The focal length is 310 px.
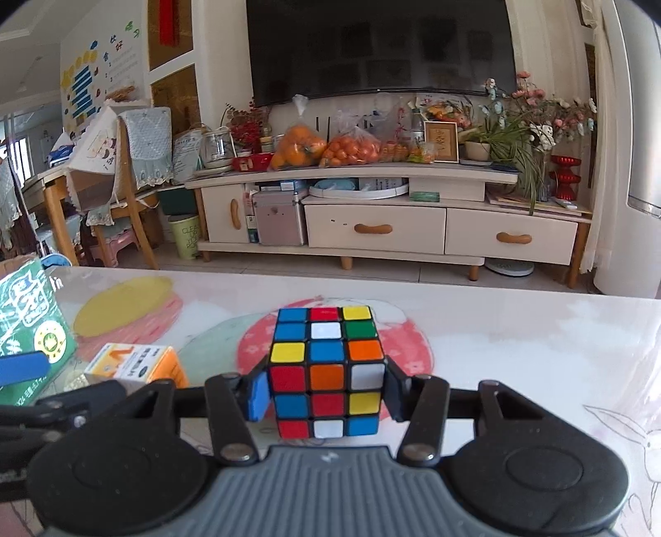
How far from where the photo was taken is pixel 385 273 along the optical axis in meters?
1.178

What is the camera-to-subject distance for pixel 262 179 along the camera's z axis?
1.133m

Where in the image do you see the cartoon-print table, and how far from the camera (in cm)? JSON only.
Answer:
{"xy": [517, 331], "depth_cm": 20.1}

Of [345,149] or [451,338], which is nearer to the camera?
[451,338]

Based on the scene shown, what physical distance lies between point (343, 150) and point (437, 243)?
0.467m

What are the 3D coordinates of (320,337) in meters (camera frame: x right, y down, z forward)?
(-0.004, 0.020, 0.127)

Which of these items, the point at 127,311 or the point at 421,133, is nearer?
the point at 127,311

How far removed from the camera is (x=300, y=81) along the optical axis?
111.6 cm

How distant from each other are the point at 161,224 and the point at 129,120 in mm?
746

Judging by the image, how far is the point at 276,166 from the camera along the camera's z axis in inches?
42.76

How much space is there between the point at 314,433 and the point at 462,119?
1.277 m

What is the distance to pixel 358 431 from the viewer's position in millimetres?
125

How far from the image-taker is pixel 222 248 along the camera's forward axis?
4.432 ft

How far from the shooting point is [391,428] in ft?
0.475

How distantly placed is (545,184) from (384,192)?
2.184 ft

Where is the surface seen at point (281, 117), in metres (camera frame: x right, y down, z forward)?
(-0.220, -0.802, 1.260)

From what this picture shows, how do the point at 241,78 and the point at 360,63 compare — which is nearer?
the point at 360,63

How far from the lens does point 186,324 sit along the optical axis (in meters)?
0.253
